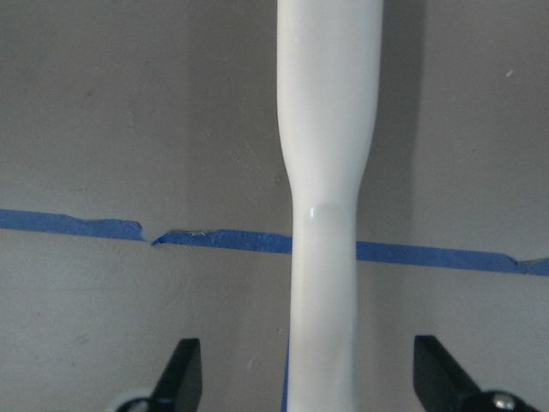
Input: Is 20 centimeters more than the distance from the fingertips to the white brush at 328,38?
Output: yep
